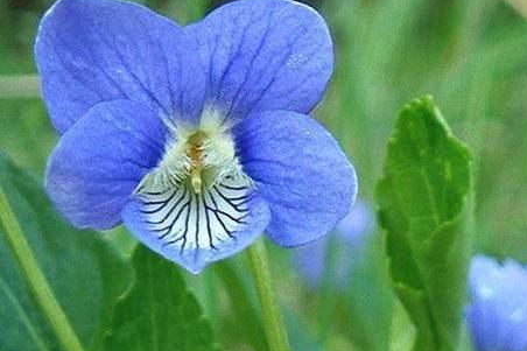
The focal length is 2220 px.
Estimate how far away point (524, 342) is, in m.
0.19
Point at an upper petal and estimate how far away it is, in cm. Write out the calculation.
Position in the image: (114, 60)
Endpoints: (35, 43), (203, 79)
Apparent size = √((203 − 35)² + (79 − 43)²) = 172 px
True size ≈ 1.1 cm
Distance from the camera = focal length × true size ÷ apparent size = 2220 × 1.1 ÷ 172 = 14.2 cm
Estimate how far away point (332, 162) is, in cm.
14.1
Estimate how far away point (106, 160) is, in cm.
14.0
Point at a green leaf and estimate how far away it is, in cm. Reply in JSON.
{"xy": [428, 225], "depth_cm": 16.2}
